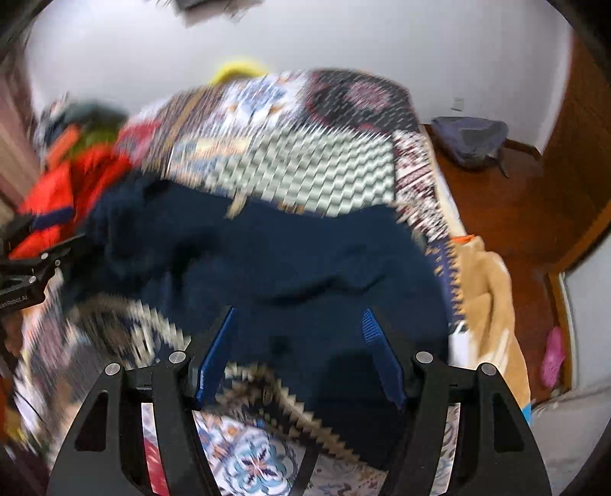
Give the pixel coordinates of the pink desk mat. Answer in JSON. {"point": null}
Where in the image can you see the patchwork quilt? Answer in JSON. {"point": [306, 163]}
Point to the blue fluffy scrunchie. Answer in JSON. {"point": null}
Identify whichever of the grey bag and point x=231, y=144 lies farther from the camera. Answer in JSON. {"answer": "grey bag"}
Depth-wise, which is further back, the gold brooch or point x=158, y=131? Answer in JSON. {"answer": null}
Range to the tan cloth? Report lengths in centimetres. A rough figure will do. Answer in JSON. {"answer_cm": 17}
